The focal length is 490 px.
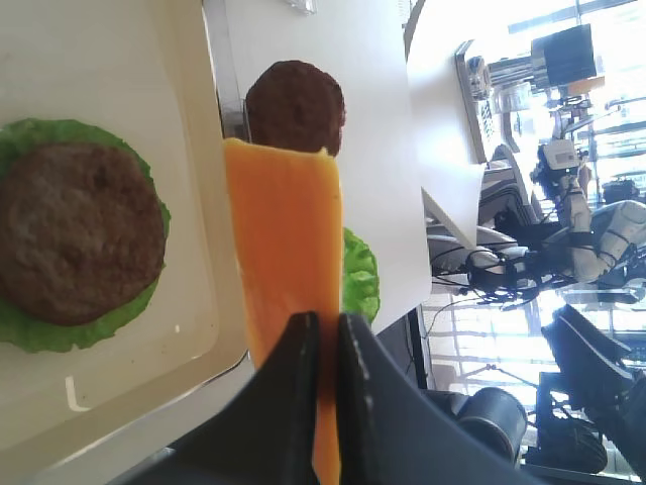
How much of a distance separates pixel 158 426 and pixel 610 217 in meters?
1.436

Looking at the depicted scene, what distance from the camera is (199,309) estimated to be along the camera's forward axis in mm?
360

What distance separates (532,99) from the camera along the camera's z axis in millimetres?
1732

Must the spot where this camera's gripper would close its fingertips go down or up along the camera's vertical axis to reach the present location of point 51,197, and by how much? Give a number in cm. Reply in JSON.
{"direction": "up", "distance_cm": 3.9}

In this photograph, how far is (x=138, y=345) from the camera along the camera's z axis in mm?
315

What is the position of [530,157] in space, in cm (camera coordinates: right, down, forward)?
(84.4, -26.3, 203.9)

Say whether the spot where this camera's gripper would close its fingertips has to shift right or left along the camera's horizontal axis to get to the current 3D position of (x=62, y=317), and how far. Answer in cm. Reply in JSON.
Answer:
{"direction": "left", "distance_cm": 12.3}

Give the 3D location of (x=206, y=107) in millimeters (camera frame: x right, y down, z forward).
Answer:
(-86, -83, 362)

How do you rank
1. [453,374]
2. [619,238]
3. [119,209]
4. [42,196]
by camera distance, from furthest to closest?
[453,374], [619,238], [119,209], [42,196]

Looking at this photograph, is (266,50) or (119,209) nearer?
(119,209)

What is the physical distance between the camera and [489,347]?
3741 mm

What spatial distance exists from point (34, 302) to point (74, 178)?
0.199 feet

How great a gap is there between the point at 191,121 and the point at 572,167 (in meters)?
1.449

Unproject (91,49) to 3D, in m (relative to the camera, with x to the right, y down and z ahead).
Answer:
(-0.142, -0.105, 0.303)

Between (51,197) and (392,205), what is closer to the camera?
(51,197)

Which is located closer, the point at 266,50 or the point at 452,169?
the point at 266,50

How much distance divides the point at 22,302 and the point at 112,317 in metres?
0.055

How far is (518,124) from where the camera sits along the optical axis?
1892 millimetres

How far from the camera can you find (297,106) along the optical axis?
0.380 metres

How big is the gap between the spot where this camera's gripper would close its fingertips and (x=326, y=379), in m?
0.017

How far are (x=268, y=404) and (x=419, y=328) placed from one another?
124.81 inches

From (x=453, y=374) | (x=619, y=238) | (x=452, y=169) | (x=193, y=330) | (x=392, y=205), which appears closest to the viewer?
(x=193, y=330)

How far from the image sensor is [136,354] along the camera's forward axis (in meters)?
0.314

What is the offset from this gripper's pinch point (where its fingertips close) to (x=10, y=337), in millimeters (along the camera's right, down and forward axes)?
(-146, 26, 109)

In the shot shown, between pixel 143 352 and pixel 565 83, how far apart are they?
48.67 inches

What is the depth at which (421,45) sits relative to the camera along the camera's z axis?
1.055m

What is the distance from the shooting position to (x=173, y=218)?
1.134 ft
